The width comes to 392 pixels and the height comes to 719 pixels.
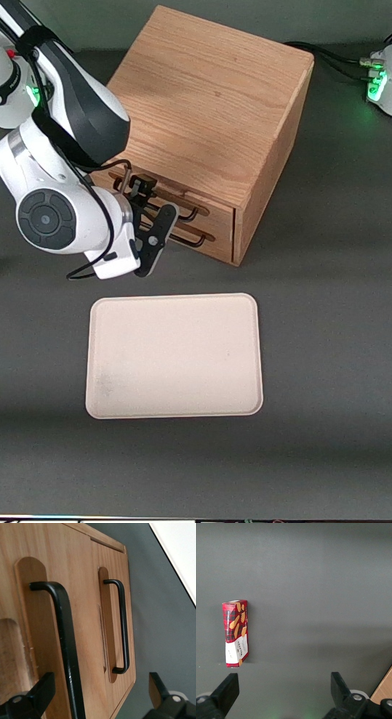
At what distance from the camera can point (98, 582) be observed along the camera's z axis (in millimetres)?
255

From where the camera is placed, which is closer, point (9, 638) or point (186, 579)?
point (9, 638)

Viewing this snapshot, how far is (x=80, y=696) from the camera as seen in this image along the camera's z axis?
5.88 inches

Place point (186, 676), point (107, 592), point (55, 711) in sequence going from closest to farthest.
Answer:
point (55, 711), point (107, 592), point (186, 676)

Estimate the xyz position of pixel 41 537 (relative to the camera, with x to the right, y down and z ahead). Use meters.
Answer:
(-0.053, -0.079, 0.154)

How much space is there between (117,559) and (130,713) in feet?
1.413

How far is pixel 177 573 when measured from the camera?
31.9 cm

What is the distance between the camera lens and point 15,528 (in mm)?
131

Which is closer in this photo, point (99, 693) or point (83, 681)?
point (83, 681)

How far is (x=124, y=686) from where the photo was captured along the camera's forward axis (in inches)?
13.89

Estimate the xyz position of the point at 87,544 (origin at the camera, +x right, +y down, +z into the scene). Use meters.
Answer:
(-0.015, -0.107, 0.224)

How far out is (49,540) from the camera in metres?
0.163

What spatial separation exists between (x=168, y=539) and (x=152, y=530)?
0.128ft

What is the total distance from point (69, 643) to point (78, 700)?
0.181ft

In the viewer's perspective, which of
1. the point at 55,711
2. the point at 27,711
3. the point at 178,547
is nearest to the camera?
the point at 27,711

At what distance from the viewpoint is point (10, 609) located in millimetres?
129

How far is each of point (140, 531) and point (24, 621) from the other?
32.4 centimetres

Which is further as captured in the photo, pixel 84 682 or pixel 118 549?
pixel 118 549

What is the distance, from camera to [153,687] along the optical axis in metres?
0.118

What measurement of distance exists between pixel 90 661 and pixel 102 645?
0.047m

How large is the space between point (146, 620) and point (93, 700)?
0.225 metres

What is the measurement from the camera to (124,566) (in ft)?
1.156

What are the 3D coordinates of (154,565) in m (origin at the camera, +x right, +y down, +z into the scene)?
(0.125, -0.122, 0.343)
